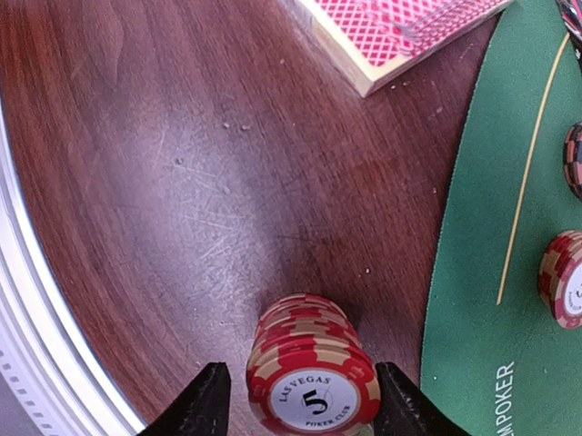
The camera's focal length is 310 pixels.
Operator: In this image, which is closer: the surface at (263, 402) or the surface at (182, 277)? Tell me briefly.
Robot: The surface at (263, 402) is closest.
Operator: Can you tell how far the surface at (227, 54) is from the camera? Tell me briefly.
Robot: Roughly 4.4 inches.
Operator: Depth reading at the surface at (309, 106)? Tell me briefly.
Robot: I'd say 4.4 inches.
